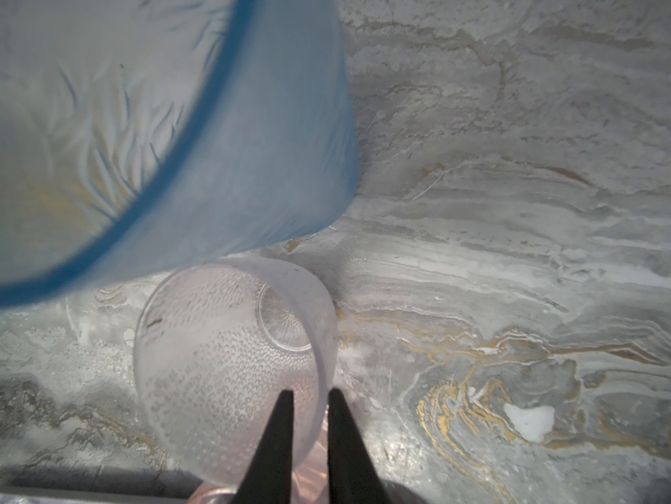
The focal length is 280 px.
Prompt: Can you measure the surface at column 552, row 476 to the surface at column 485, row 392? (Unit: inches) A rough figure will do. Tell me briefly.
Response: Just about 2 inches.

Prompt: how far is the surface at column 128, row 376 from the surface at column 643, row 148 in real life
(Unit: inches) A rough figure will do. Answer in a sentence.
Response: It's about 13 inches.

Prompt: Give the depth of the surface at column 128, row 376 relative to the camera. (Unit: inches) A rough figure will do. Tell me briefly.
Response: Close to 8 inches.

